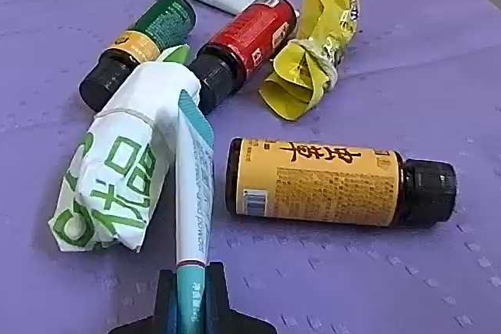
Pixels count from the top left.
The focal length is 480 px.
For an observer opposite the camera and looking at it, does the orange-labelled bottle at (311,182) appear to the right of the flattened teal-and-white tube?
(A) no
(B) yes
Answer: A
If paint floods the photo upward from the bottom, does the flattened teal-and-white tube stay clear of it longer than the yellow wrapper at (311,60)?
(A) yes
(B) no
Answer: B
With a dark bar growing down from the image's top, would the green bottle at (140,45) stay uncovered longer than the crumpled white-and-green wrapper at (109,189)?
(A) yes
(B) no
Answer: B
If the gripper were directly over the flattened teal-and-white tube but should be over the orange-labelled bottle at (311,182), which way should it shift to correct the error, right or left?
(A) left
(B) right
Answer: B
If a lamp at the camera lit two equally pale objects, which would get less light, the flattened teal-and-white tube or the green bottle at (140,45)?
(A) the green bottle
(B) the flattened teal-and-white tube
Answer: A
To set a cup down right next to the green bottle at (140,45), which side of the image should it go on, left or right?
(A) right
(B) left
Answer: B
